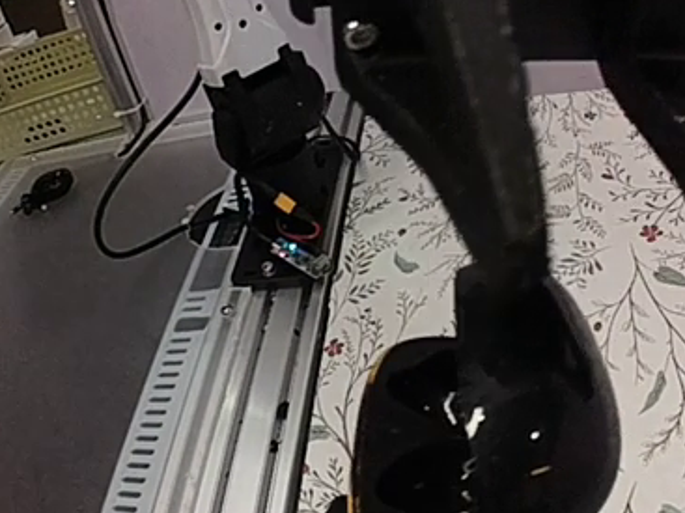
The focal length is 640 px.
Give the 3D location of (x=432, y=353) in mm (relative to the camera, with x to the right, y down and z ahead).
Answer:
(14, 16, 101)

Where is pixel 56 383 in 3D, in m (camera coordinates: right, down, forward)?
(-0.232, 0.105, 0.477)

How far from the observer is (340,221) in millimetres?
547

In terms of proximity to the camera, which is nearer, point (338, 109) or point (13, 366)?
point (13, 366)

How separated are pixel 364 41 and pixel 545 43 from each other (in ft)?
0.148

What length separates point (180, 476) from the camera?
0.388 m

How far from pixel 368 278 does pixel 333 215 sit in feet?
0.292

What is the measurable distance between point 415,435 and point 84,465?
0.396 meters

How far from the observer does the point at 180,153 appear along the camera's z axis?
70.4 cm

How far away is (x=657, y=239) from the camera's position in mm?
437

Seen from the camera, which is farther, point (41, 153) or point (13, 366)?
point (41, 153)

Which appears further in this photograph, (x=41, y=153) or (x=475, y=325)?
(x=41, y=153)

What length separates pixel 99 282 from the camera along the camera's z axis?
1.836ft

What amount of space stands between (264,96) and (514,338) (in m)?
0.399

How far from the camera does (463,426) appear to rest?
86 millimetres

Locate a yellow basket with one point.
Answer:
(25,94)

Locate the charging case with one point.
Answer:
(456, 487)

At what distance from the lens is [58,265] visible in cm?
59.5

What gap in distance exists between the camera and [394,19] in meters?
0.110
